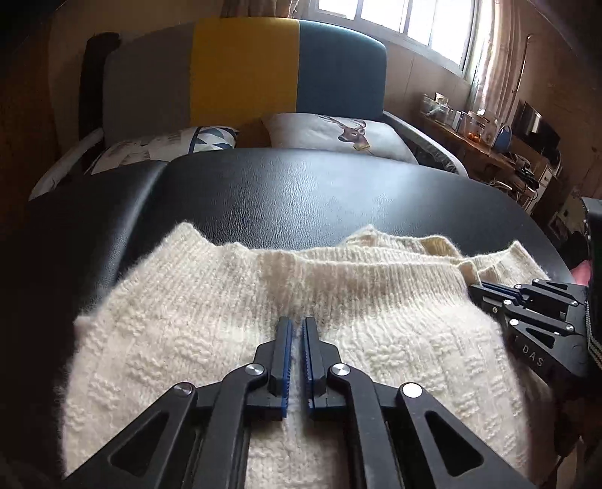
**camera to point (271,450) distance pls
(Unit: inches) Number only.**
2.8

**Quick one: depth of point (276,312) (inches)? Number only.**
5.2

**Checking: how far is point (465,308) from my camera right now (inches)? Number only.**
5.1

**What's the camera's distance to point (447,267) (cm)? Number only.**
15.0

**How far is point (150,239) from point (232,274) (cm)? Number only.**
11.1

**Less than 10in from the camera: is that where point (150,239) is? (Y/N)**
Y

